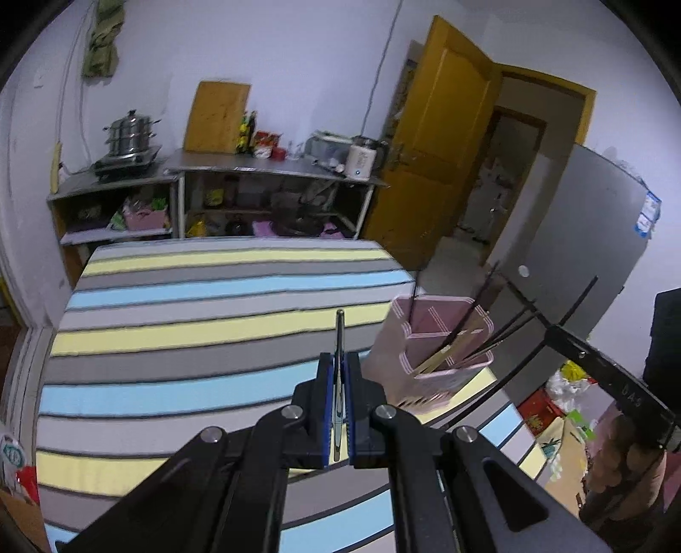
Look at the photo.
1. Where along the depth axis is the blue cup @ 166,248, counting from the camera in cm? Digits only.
No blue cup in view
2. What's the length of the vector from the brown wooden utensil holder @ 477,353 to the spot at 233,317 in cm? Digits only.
Not found
3. What's the 3D distance the open yellow door @ 443,141 to the spot at 232,186 in cm? Digits only.
136
